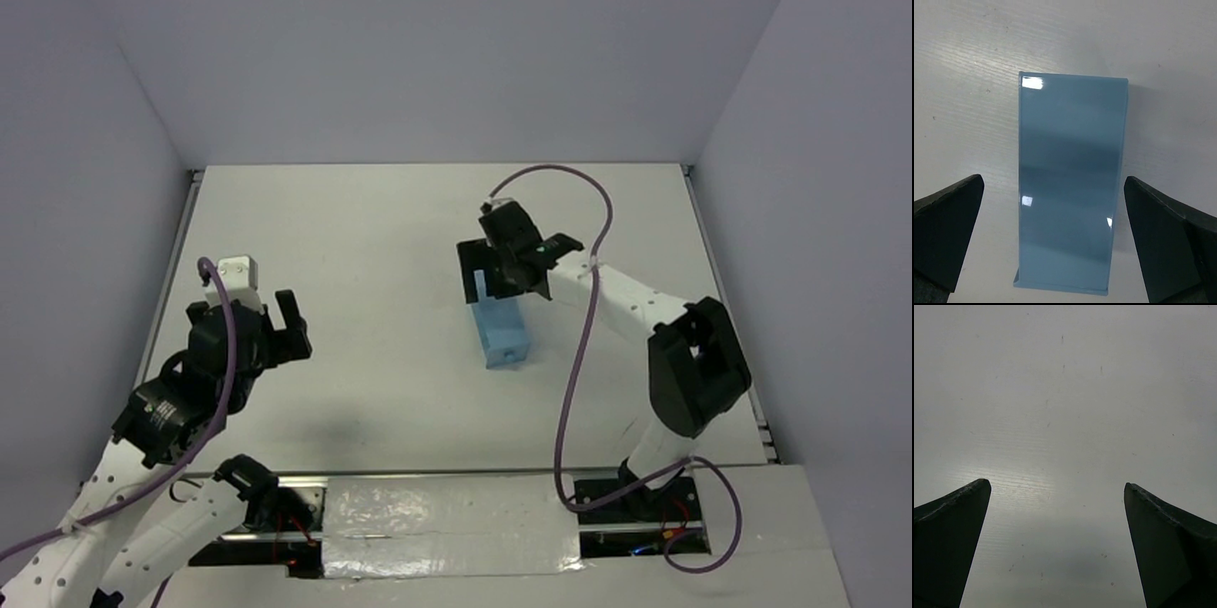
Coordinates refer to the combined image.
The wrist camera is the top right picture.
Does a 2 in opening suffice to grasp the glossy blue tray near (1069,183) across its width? No
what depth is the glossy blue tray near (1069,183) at Approximately 17.4 cm
